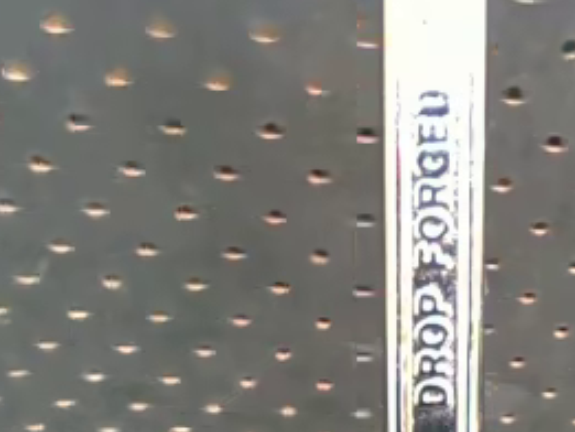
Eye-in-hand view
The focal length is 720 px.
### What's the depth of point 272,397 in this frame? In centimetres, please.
25.2cm

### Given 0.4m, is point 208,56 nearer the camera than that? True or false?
true

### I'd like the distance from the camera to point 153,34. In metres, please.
0.195m

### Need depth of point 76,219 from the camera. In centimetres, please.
22.7cm

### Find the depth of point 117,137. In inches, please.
8.3in

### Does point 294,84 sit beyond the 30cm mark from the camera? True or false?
false

